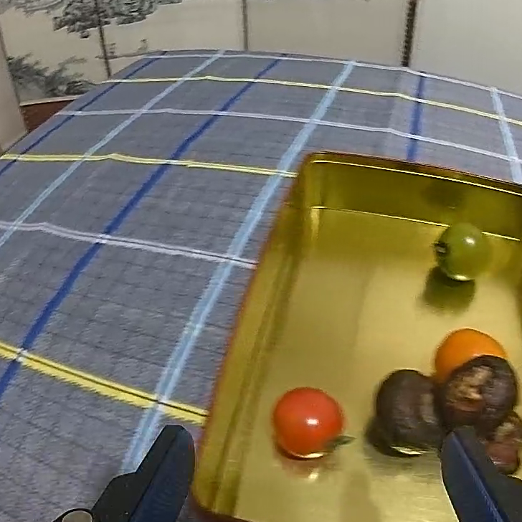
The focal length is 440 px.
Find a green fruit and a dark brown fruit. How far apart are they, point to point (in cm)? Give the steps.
Green fruit: at (463, 249), depth ≈ 25.2 cm
Dark brown fruit: at (479, 395), depth ≈ 17.1 cm
Gap across the image ≈ 7.5 cm
Depth gap = 25.2 - 17.1 = 8.1 cm
Distance = sqrt(gap across the image^2 + depth gap^2) = sqrt(7.5^2 + 8.1^2) = 11.0 cm
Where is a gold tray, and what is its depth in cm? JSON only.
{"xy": [343, 305], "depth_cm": 25.8}
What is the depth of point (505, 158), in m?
0.393
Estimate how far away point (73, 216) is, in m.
0.314
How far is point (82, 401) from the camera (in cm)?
21.1
